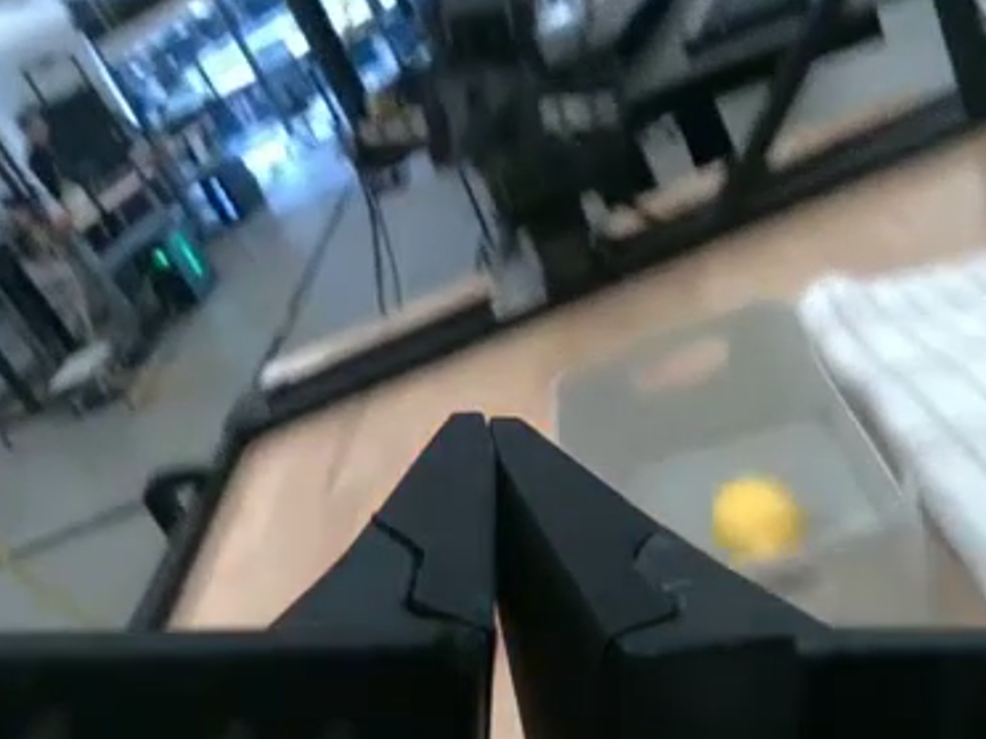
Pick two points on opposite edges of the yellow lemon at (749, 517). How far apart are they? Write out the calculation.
Actual span ≈ 3.8 cm
Edge pixels: (714, 517), (801, 517)
Apparent span = 801 − 714 = 87 px
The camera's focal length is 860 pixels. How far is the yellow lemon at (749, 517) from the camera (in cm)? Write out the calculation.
Distance = focal length × actual span ÷ apparent span = 860 × 3.8 ÷ 87 = 37.6 cm
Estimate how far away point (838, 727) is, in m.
0.04
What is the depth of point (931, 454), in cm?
38.8
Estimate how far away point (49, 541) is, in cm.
303.5
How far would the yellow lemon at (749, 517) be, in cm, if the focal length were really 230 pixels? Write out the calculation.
Distance = focal length × actual span ÷ apparent span = 230 × 3.8 ÷ 87 = 10.0 cm
